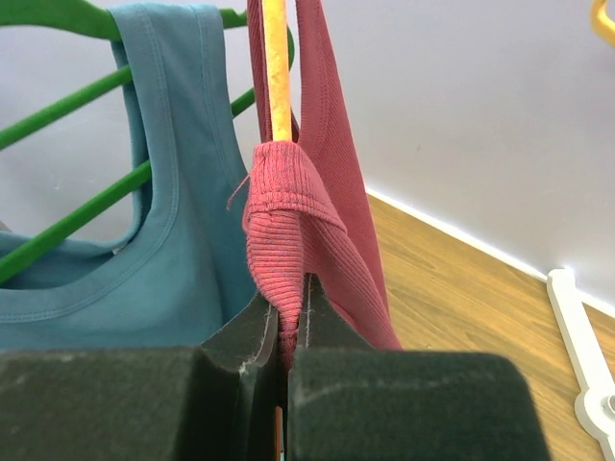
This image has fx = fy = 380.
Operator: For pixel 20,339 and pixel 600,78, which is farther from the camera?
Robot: pixel 600,78
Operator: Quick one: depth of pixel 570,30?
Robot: 36.0 cm
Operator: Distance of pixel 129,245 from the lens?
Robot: 27.2 cm
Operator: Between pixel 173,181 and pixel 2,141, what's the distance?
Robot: 9.9 cm
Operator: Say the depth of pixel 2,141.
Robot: 17.8 cm
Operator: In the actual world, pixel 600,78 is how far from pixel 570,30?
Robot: 5.6 cm
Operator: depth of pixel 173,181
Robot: 26.2 cm
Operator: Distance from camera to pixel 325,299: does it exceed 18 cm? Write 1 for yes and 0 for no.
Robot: 0
